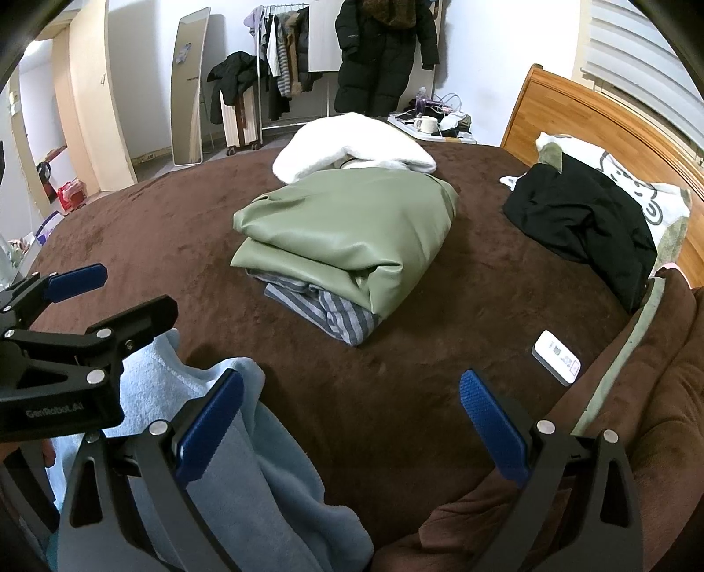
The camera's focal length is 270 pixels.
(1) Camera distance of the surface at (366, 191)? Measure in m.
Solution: 0.377 m.
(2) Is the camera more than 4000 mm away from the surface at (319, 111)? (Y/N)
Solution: N.
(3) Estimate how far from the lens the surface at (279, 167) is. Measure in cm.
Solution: Roughly 64.3 cm.
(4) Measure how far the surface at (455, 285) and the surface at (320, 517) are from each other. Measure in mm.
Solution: About 398 mm.
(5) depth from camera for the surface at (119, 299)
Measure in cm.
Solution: I'd say 38.6 cm.
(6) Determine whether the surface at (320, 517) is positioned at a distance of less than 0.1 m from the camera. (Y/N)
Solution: N.
